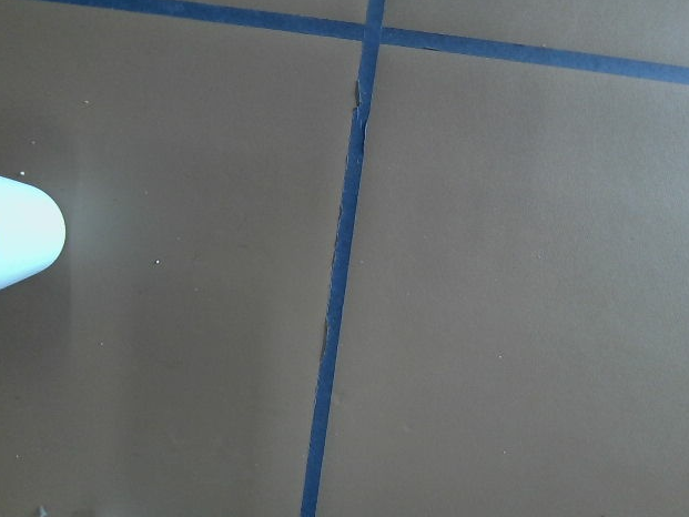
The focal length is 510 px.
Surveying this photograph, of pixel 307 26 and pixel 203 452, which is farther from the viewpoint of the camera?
pixel 203 452

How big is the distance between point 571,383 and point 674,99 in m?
0.188

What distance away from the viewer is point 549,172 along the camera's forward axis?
12.52 inches

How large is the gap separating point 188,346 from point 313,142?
0.153 metres

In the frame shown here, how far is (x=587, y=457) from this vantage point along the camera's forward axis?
0.336 m

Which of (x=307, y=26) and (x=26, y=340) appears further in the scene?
(x=26, y=340)

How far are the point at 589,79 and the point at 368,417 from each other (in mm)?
253

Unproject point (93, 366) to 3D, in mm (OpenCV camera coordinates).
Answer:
(-162, 70, 332)

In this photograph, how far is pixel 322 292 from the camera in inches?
12.85

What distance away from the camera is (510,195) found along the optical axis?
1.049 feet

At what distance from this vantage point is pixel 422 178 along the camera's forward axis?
31.9 cm

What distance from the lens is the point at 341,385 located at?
1.091 feet

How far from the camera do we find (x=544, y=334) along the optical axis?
32.8cm

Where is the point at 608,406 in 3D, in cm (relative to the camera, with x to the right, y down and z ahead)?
(17.1, 9.6, 33.3)

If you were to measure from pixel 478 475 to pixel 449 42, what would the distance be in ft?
0.906

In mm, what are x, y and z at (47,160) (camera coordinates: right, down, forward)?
(-185, -61, 320)

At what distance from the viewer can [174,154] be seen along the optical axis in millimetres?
319

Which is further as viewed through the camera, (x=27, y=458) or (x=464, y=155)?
(x=27, y=458)

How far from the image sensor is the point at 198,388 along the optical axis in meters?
0.333

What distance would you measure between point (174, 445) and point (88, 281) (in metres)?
0.120

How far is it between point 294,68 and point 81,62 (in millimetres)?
131
